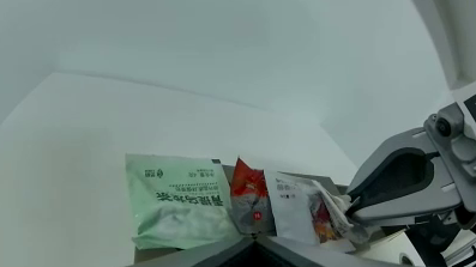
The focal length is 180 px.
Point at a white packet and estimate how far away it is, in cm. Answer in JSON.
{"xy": [291, 202], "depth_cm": 17.0}
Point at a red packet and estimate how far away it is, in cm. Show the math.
Pixel: (249, 192)
Opposite edges: (230, 199), (267, 193)
Apparent size = √((267 − 230)² + (199 − 193)²) = 37 px
True size ≈ 3.5 cm
Depth = focal length × true size ÷ apparent size = 180 × 3.5 ÷ 37 = 17.0 cm
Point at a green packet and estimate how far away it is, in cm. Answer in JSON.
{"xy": [175, 200], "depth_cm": 12.7}
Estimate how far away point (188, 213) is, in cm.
12.5
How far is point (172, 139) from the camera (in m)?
0.280
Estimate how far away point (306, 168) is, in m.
0.385
